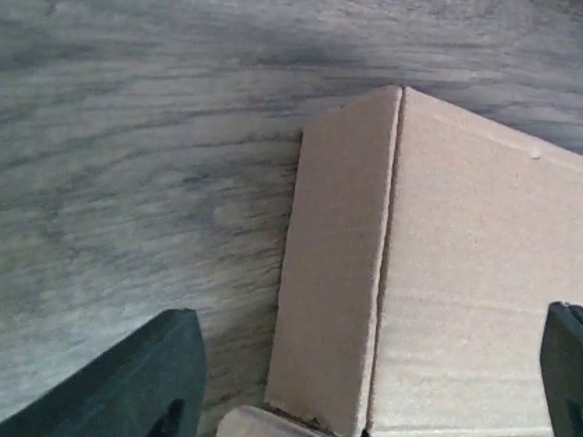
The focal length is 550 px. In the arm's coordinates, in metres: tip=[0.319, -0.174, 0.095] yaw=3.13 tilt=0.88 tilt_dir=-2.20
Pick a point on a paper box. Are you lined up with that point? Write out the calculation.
Paper box: at (443, 223)
Going straight down, the gripper lands at: (209, 314)
Gap right in the picture ~ 0.047 m
Gap up in the picture ~ 0.026 m
Picture right, in the arm's axes = (cos(yaw), sin(yaw)) = (cos(3.13), sin(3.13)) = (-1.000, 0.012)
Picture up, in the arm's axes = (-sin(yaw), cos(yaw)) = (-0.012, -1.000)
Move = gap right * picture right + gap up * picture up = 0.047 * (-1.000, 0.012) + 0.026 * (-0.012, -1.000) = (-0.047, -0.025) m
New position = tip + move = (0.319, -0.174) + (-0.047, -0.025) = (0.272, -0.199) m
Length of the move = sqrt((-0.047)**2 + (-0.025)**2) = 0.053 m
Lined up (within 0.02 m)? 0.053 >= 0.02, so no
